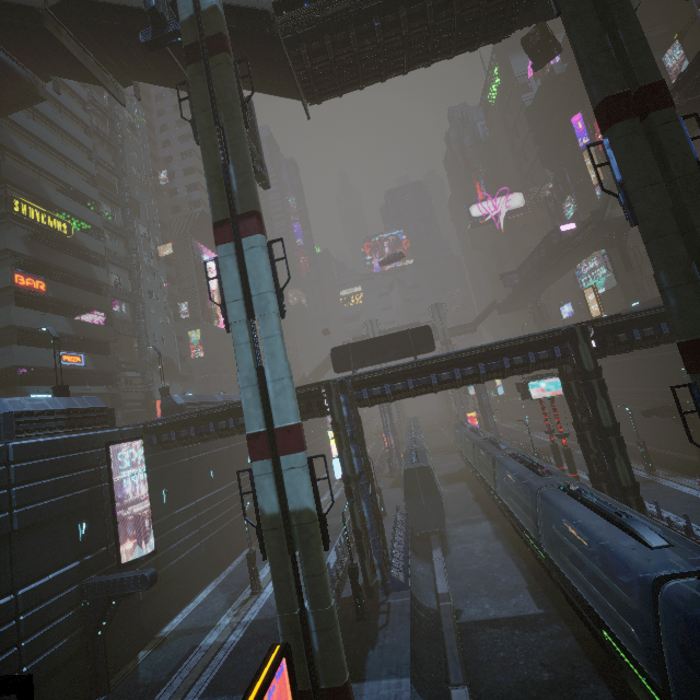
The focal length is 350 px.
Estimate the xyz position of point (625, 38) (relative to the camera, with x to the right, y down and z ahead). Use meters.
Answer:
(9.97, -11.27, 12.68)

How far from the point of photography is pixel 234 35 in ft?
61.5

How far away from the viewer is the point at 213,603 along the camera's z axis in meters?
22.4

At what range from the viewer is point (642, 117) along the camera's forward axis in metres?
12.6

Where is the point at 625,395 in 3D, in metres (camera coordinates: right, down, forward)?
(29.57, 4.88, 37.62)

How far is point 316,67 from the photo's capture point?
1848 centimetres

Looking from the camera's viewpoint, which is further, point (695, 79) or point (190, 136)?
point (190, 136)

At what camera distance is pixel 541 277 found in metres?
53.8

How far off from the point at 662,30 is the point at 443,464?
5817cm

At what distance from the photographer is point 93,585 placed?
53.8ft

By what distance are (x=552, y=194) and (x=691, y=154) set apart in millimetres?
57840

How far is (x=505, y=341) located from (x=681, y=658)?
1416cm

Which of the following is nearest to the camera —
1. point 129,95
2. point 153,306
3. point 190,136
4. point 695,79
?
point 695,79

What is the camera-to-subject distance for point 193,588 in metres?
23.8

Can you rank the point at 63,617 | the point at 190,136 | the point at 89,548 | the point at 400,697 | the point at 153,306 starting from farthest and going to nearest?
1. the point at 190,136
2. the point at 153,306
3. the point at 89,548
4. the point at 63,617
5. the point at 400,697

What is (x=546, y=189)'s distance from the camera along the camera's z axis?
75188 mm

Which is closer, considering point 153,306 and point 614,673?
point 614,673

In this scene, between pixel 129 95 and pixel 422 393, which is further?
pixel 129 95

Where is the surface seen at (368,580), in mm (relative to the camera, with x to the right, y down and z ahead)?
(990, 12632, 19203)

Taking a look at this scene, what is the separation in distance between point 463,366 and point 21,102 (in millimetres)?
37420

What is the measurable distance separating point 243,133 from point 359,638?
76.7 feet

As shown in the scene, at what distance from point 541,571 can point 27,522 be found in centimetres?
2595

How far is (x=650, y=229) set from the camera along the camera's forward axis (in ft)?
39.1
